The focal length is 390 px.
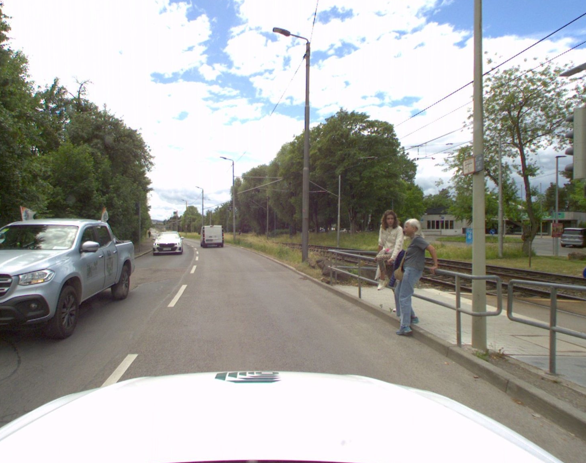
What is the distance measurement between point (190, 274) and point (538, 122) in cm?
2189

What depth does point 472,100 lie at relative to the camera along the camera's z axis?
16.8 feet

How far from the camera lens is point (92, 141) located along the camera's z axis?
82.1 feet

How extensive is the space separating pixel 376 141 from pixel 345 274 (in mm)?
39676

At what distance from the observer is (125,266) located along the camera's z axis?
329 inches

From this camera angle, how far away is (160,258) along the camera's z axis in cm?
2216

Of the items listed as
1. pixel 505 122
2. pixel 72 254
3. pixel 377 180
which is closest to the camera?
pixel 72 254

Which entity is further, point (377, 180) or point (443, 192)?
point (377, 180)

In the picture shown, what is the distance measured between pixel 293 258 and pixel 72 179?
13.0 metres

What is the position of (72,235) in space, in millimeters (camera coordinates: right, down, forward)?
(-4928, 93, 8101)

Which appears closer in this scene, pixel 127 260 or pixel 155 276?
pixel 127 260

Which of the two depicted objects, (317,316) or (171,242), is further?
(171,242)

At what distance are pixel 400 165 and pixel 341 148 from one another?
24.4ft

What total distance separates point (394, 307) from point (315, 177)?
4959 centimetres

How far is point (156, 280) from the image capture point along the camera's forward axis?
1164cm

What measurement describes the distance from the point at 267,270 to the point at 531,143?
21.8 meters

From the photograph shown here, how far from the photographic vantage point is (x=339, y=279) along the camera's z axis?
10864 millimetres

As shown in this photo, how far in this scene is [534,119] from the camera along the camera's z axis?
24.2 m

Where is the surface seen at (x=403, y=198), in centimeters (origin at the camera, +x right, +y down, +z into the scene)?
(1767, -539, 6730)

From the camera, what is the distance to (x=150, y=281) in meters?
11.2

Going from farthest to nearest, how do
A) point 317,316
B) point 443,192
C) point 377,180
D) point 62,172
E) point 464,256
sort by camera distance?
point 377,180
point 443,192
point 464,256
point 62,172
point 317,316

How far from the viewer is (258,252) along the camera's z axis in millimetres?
23851

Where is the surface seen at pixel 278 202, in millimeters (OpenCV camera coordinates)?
(-3355, -5383, 75297)
